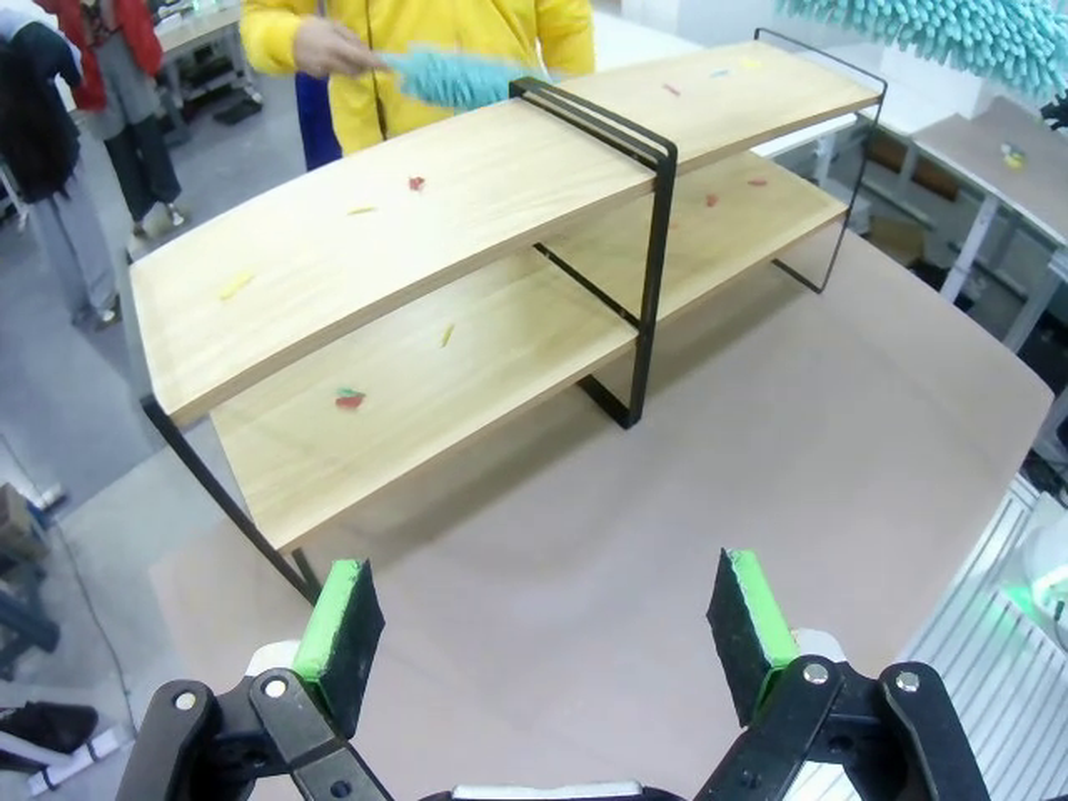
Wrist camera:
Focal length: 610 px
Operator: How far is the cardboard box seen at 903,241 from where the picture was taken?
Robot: About 184 cm.
